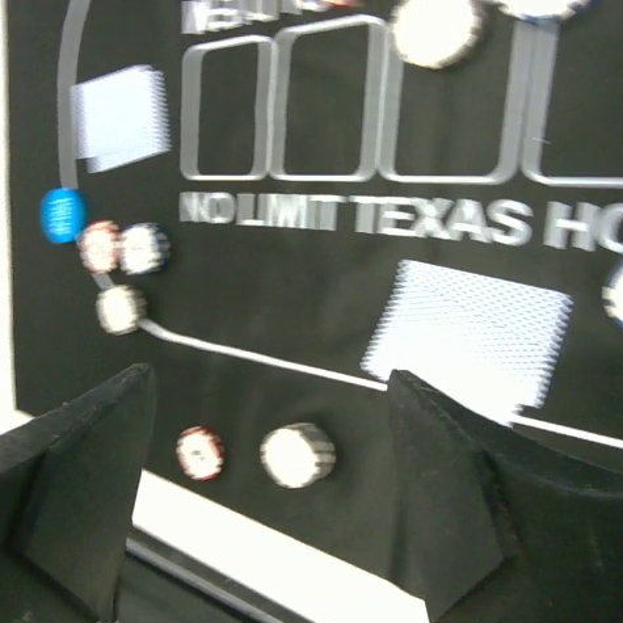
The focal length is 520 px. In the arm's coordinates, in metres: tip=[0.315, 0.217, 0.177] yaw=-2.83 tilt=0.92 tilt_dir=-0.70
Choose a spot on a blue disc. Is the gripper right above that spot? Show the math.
Blue disc: pixel (63, 206)
Where the gripper would land: (450, 316)
Offset right in the image ≈ -0.351 m
Offset up in the image ≈ 0.074 m
Image right, in the arm's axes = (cos(yaw), sin(yaw)) = (cos(-2.83), sin(-2.83)) = (-0.952, -0.307)
Image up, in the arm's axes = (-sin(yaw), cos(yaw)) = (0.307, -0.952)
Move = offset right × image right + offset up × image up = -0.351 × (-0.952, -0.307) + 0.074 × (0.307, -0.952) = (0.357, 0.037) m
Goal = tip + move = (0.315, 0.217) + (0.357, 0.037) = (0.672, 0.254) m
Distance to move = √(0.357² + 0.037²) = 0.359 m
Lined up (within 0.02 m)? 0.359 ≥ 0.02, so no
